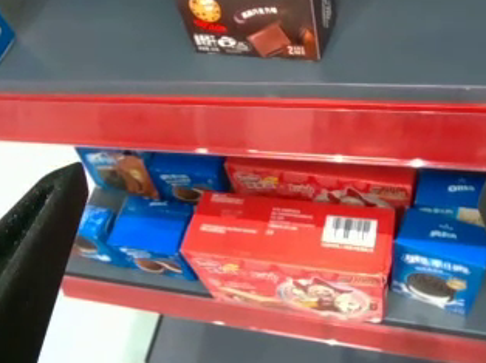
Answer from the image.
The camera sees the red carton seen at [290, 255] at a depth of 0.567 m.
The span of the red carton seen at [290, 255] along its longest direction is 0.237 m.
